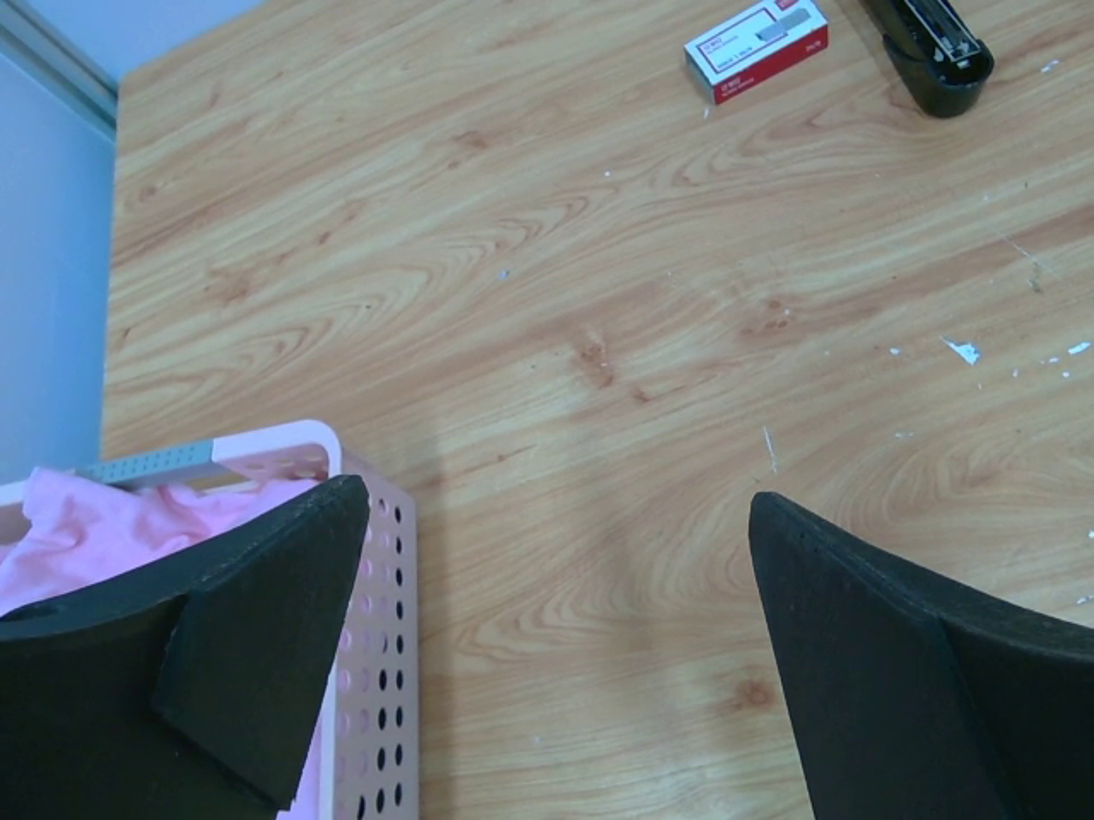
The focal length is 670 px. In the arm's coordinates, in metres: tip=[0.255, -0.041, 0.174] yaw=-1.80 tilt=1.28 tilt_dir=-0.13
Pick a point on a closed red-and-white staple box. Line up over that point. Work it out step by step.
Closed red-and-white staple box: pixel (758, 50)
Spot straight below the gripper: (671, 595)
Error right in the picture ~ 0.064 m
Error up in the picture ~ 0.285 m
Picture right, in the arm's axes = (cos(yaw), sin(yaw)) = (cos(-1.80), sin(-1.80)) = (-0.227, -0.974)
Picture up, in the arm's axes = (-sin(yaw), cos(yaw)) = (0.974, -0.227)
Move = error right * picture right + error up * picture up = 0.064 * (-0.227, -0.974) + 0.285 * (0.974, -0.227) = (0.263, -0.127) m
Goal = tip + move = (0.255, -0.041) + (0.263, -0.127) = (0.518, -0.168) m
Length of the move = sqrt(0.263**2 + (-0.127)**2) = 0.292 m
Lined up before the move (within 0.02 m)? 0.292 >= 0.02, so no
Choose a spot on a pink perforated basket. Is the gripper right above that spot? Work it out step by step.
Pink perforated basket: pixel (385, 650)
Spot straight below the gripper: (671, 595)
Error right in the picture ~ -0.116 m
Error up in the picture ~ -0.025 m
Picture right, in the arm's axes = (cos(yaw), sin(yaw)) = (cos(-1.80), sin(-1.80)) = (-0.227, -0.974)
Picture up, in the arm's axes = (-sin(yaw), cos(yaw)) = (0.974, -0.227)
Move = error right * picture right + error up * picture up = -0.116 * (-0.227, -0.974) + (-0.025) * (0.974, -0.227) = (0.002, 0.119) m
Goal = tip + move = (0.255, -0.041) + (0.002, 0.119) = (0.257, 0.078) m
Length of the move = sqrt(0.002**2 + 0.119**2) = 0.119 m
Lined up (within 0.02 m)? 0.119 >= 0.02, so no
